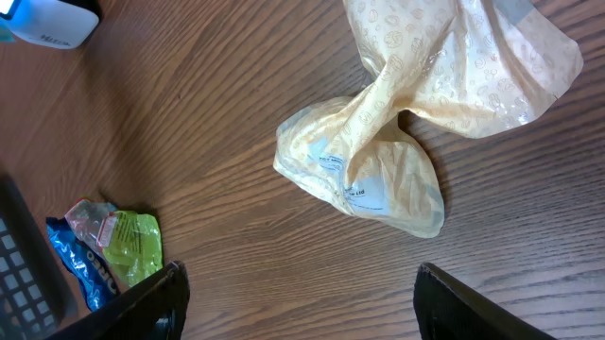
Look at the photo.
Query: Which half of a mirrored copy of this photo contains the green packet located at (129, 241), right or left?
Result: Right
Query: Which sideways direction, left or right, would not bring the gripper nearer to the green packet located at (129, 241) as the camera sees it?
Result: Right
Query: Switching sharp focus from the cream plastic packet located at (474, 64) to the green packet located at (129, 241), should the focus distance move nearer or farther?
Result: Farther
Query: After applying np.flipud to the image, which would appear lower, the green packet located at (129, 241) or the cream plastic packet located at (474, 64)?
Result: The cream plastic packet
